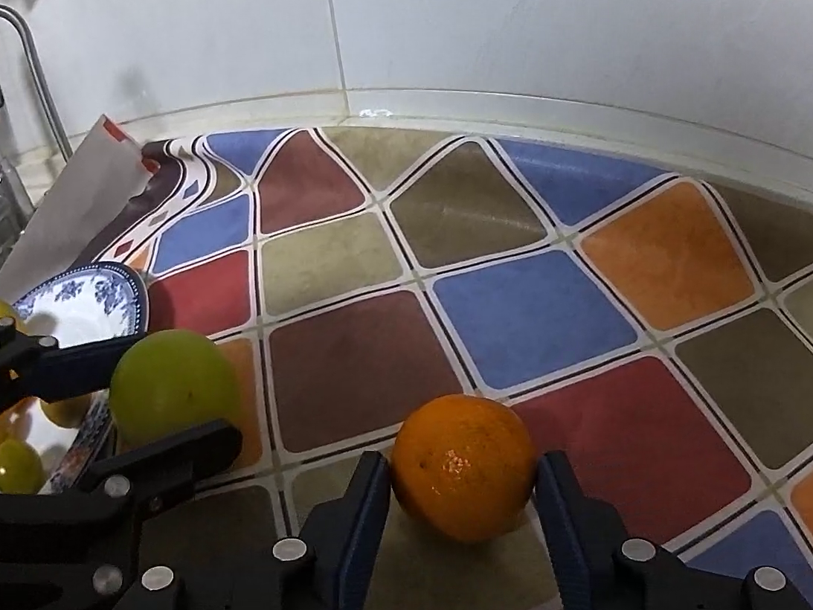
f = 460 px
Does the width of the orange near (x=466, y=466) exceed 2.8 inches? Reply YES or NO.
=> NO
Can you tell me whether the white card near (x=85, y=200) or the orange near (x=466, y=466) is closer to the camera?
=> orange
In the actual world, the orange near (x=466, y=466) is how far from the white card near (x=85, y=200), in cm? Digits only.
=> 36.5
